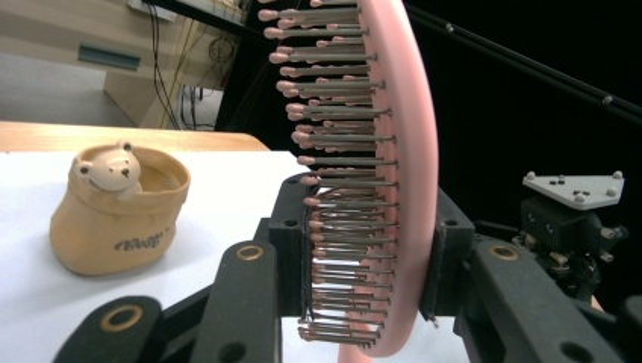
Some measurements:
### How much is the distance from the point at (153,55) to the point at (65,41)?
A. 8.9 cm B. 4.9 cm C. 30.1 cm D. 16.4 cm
C.

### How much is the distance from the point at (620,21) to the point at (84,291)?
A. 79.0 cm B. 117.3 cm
B.

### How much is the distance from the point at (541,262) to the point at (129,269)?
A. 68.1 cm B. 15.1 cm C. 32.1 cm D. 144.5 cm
C.

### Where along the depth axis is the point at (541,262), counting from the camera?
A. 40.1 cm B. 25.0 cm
B.

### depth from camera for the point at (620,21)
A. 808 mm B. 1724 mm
A.

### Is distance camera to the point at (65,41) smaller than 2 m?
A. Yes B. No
A.

